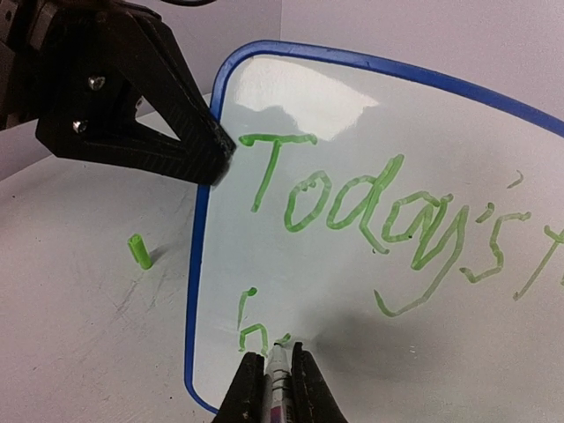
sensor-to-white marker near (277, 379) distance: 3.1 inches.
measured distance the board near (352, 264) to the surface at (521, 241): 2.5 inches.
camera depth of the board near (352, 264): 4.2 inches.
